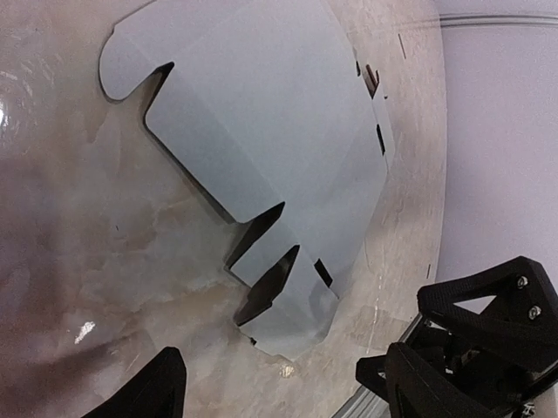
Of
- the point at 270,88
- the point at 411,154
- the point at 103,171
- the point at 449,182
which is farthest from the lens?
the point at 449,182

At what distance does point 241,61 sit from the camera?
0.439ft

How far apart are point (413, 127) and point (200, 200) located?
0.345 meters

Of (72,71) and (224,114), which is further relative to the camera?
(224,114)

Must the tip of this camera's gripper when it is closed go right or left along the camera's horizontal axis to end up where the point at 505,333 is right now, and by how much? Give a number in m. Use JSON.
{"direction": "right", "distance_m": 0.101}

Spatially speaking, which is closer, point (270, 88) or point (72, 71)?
point (72, 71)

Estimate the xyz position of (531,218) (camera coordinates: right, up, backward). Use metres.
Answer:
(0.602, -0.020, -0.566)

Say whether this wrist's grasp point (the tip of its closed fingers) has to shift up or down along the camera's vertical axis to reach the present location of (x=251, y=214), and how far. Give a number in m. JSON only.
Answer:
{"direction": "up", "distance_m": 0.048}

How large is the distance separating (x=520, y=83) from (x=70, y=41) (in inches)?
34.09

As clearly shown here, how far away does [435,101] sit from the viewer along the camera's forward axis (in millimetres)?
511

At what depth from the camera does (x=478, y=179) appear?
0.652 metres

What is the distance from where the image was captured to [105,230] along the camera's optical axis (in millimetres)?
94

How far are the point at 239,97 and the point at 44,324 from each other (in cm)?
12.3

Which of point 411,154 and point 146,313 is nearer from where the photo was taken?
point 146,313

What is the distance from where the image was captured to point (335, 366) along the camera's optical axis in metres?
0.253

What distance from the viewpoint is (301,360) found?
0.204 metres

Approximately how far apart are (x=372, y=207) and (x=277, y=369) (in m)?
0.161

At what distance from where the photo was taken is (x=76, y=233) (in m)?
0.086

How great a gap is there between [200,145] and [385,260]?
0.264 meters

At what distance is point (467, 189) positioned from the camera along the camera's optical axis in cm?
66.9

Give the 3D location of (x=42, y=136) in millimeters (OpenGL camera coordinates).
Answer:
(-73, 23, -73)

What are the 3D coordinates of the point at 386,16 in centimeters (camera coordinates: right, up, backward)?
(12.0, 21.8, -28.5)

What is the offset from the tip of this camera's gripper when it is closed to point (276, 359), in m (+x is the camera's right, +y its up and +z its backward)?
(-0.003, -0.044, -0.086)

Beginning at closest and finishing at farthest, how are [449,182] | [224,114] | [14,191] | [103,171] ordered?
[14,191] < [103,171] < [224,114] < [449,182]

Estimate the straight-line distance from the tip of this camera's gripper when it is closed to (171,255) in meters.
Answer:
0.059

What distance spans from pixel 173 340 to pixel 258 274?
0.178 ft

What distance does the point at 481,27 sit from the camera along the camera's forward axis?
0.601 metres
